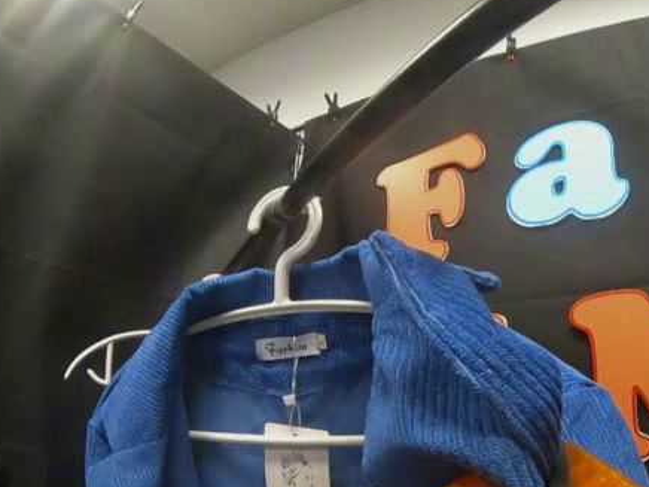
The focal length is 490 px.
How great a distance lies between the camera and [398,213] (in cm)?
112.5

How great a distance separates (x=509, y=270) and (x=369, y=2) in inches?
72.18

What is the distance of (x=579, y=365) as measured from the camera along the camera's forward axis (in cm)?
66.4

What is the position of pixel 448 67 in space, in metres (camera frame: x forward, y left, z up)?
(0.172, -0.044, 0.079)

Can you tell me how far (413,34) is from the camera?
170.6cm

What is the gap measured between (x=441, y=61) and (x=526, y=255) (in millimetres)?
735

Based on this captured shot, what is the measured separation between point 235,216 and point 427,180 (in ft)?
1.85

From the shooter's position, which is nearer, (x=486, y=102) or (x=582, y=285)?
(x=582, y=285)

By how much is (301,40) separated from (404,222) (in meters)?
1.76

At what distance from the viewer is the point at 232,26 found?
2432mm

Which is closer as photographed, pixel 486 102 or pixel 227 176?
pixel 486 102

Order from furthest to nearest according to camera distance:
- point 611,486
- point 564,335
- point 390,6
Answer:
point 390,6, point 564,335, point 611,486

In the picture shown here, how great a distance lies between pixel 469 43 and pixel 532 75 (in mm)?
977

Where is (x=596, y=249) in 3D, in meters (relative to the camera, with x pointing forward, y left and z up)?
(0.714, -0.458, -0.013)

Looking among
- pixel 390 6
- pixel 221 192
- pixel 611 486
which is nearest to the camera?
pixel 611 486

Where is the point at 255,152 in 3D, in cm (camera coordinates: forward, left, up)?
(144.2, 22.7, 30.3)

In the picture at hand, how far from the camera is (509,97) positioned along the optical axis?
3.273 ft

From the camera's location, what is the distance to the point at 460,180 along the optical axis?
1.01 m

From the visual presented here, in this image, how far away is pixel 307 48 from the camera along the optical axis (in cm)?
229.2

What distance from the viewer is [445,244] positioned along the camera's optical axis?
0.98m

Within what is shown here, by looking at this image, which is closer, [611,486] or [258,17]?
[611,486]

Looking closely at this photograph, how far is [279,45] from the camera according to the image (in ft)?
8.40

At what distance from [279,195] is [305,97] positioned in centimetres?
185.7
